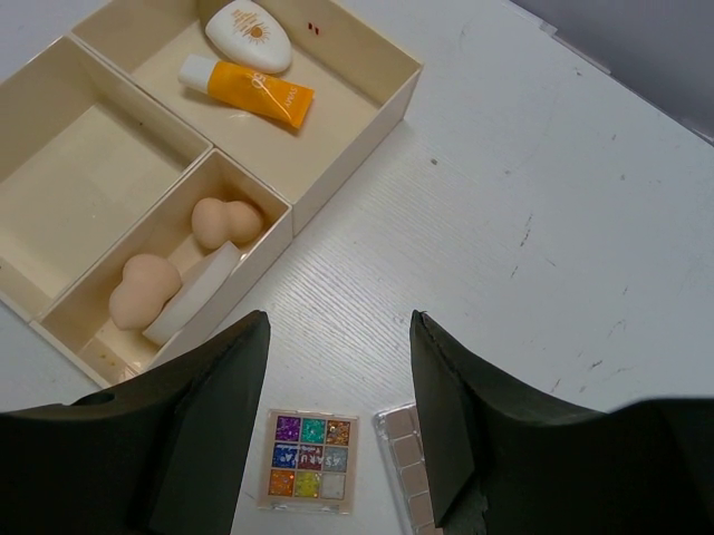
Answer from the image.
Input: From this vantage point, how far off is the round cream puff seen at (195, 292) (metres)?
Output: about 0.275 m
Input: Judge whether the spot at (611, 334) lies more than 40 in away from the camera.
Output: no
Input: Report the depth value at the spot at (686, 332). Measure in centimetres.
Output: about 39.9 cm
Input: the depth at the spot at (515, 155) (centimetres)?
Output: about 43.0 cm
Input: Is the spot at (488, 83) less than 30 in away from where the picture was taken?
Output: yes
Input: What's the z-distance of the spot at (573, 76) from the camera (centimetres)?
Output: about 46.5 cm
